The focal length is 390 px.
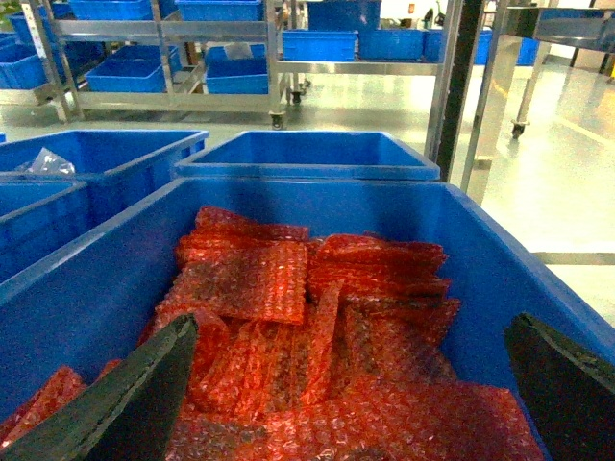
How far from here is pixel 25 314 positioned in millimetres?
238

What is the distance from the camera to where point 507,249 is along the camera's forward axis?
0.303 meters

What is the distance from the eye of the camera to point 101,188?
0.510 m

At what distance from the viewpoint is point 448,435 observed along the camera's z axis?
22.8cm

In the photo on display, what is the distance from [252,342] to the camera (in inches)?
12.34

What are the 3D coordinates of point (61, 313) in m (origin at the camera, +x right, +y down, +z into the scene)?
(-0.175, 0.052, 0.267)

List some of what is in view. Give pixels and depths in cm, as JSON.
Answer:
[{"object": "red bubble-wrap bags", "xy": [317, 326], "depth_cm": 33.8}]

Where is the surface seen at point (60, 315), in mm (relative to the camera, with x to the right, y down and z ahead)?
(-175, 53, 265)

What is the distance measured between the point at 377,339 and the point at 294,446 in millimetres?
154

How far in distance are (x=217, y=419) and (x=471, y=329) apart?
0.742ft

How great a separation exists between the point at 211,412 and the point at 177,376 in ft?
0.624

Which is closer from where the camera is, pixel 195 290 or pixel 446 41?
pixel 195 290

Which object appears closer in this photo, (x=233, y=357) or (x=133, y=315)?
(x=233, y=357)

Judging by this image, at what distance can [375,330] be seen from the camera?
372 millimetres

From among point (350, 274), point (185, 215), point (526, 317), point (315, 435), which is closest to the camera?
point (526, 317)

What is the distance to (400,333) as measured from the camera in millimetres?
373

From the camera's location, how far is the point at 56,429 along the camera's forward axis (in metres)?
0.062

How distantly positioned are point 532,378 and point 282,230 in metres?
0.391
